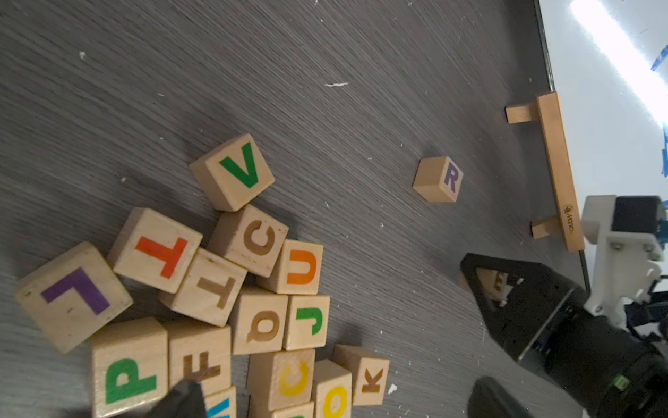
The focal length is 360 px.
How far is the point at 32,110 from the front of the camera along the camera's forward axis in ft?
0.505

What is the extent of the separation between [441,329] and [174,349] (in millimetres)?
271

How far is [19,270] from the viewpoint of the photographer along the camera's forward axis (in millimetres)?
152

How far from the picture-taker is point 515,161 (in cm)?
48.0

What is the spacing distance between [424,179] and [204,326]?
0.220 meters

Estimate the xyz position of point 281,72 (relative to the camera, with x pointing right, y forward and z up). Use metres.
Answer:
(-0.036, 0.239, 0.087)

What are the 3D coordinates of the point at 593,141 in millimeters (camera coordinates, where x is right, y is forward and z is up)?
(311, 433, 76)

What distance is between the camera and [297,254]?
0.693 ft

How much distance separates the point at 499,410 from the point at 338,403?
0.172m

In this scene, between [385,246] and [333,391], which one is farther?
[385,246]

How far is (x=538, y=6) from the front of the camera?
1.335 ft

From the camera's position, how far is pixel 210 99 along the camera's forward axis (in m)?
0.206

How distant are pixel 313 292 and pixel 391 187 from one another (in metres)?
0.129

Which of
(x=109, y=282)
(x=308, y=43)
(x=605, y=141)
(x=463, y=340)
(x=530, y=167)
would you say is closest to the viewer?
(x=109, y=282)

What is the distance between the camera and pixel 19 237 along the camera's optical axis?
0.497 ft

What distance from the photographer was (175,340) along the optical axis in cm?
16.5

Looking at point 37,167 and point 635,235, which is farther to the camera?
point 635,235

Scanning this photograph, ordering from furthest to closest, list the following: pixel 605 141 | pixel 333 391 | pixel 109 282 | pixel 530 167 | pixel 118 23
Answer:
1. pixel 530 167
2. pixel 605 141
3. pixel 333 391
4. pixel 118 23
5. pixel 109 282

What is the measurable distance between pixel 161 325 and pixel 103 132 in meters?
0.094

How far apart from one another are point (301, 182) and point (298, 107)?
0.049 meters

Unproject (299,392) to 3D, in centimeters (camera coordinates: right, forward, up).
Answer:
(-2.0, 21.0, -10.0)

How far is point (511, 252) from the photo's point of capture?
0.464 m

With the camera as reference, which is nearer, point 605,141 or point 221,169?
point 221,169
